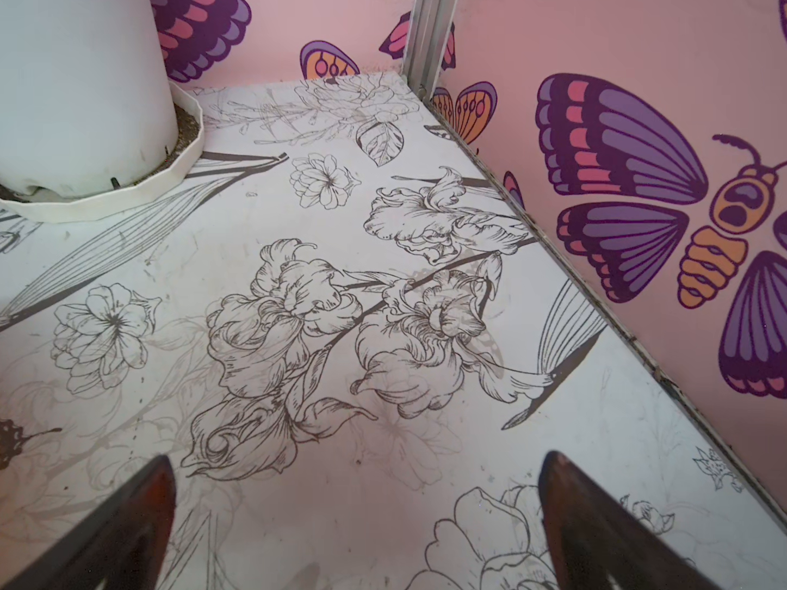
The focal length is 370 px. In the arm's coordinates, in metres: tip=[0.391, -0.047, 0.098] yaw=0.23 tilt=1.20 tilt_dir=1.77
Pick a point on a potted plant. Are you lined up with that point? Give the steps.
Potted plant: at (12, 59)
Spot straight below the gripper: (341, 536)
Gap right in the picture ≈ -0.180 m
Gap up in the picture ≈ 0.173 m
Picture right, in the arm's axes = (cos(yaw), sin(yaw)) = (cos(0.23), sin(0.23)) = (0.974, 0.228)
Picture up, in the arm's axes = (-sin(yaw), cos(yaw)) = (-0.228, 0.974)
Move = gap right × picture right + gap up × picture up = -0.180 × (0.974, 0.228) + 0.173 × (-0.228, 0.974) = (-0.215, 0.127) m
New position = tip + move = (0.391, -0.047) + (-0.215, 0.127) = (0.176, 0.080) m
Length of the move = √((-0.215)² + 0.127²) = 0.250 m
Lined up (within 0.02 m)? 0.250 ≥ 0.02, so no
